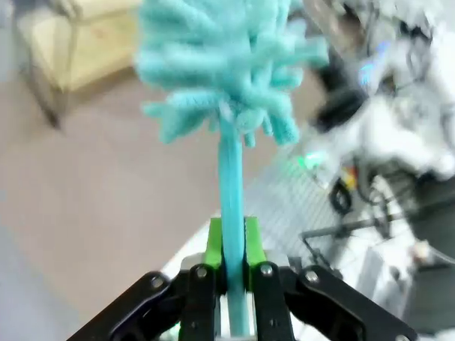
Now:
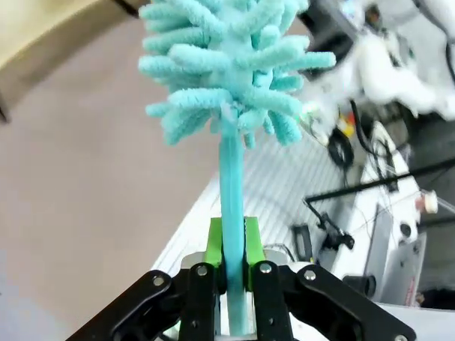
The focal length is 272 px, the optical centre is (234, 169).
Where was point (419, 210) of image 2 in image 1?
[410, 255]
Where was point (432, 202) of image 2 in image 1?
[424, 249]
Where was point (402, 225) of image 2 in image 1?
[391, 268]
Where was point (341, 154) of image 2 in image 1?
[339, 199]
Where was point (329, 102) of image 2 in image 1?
[334, 152]
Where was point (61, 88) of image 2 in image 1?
[105, 109]
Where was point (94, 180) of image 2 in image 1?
[125, 191]
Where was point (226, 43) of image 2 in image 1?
moved
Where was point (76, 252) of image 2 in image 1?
[101, 248]
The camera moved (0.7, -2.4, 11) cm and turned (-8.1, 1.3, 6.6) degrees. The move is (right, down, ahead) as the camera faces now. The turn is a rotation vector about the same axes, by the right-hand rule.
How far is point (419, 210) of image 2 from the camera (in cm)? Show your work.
Match in image 1: (410, 255)
Lens distortion: too large to triangulate
Depth ≈ 116.6 cm
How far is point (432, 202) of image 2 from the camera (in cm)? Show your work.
Match in image 1: (424, 249)
Lens distortion: too large to triangulate
Depth ≈ 109.8 cm
